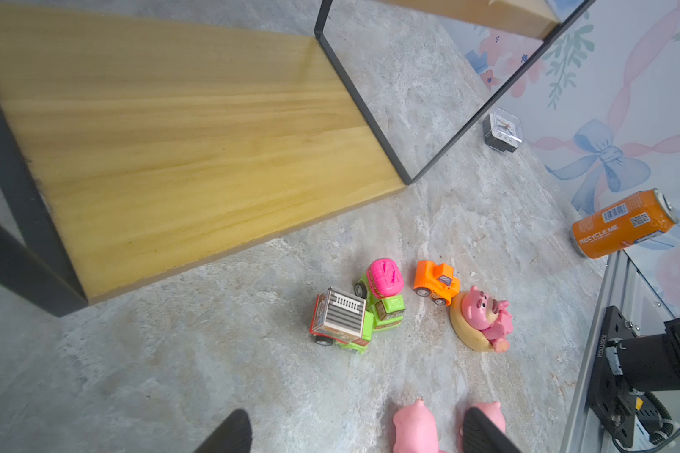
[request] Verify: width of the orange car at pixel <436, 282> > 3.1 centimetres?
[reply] yes
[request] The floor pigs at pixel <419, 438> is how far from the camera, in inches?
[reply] Maybe 7.8 inches.
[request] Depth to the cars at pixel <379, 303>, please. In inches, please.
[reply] 8.8 inches, roughly.
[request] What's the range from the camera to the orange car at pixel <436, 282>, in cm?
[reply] It's roughly 26.5 centimetres from the lens.
